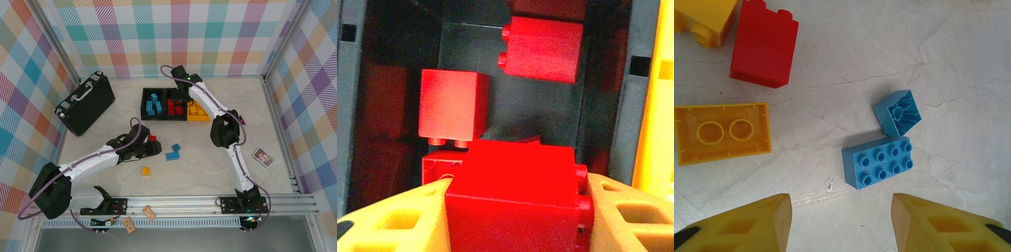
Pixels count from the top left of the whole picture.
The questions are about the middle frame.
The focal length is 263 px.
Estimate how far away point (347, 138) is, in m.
0.105
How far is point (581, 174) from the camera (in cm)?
8.3
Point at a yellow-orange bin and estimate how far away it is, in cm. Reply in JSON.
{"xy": [651, 99], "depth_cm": 9.3}
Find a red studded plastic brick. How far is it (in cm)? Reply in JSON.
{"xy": [510, 176], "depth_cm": 7.7}
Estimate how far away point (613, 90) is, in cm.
10.4
